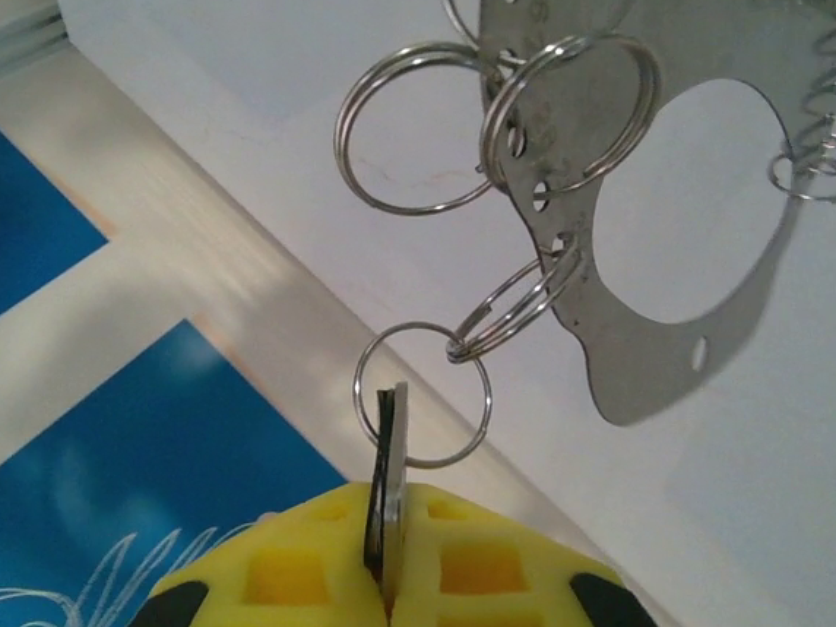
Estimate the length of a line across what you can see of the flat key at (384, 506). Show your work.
True span: about 2.5 cm
Edges: (380, 589), (392, 387)
Span in pixels = sqrt((392 - 380)^2 + (589 - 387)^2) = 202 px
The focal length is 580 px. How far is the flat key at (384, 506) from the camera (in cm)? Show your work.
Distance from the camera = focal length * true span / span in pixels = 580 * 2.5 / 202 = 7.2 cm
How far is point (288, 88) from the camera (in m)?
0.447
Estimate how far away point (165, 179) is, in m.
0.688
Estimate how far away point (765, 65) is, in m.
0.213
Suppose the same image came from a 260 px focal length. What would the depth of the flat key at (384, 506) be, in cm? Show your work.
Distance from the camera = focal length * true span / span in pixels = 260 * 2.5 / 202 = 3.2 cm
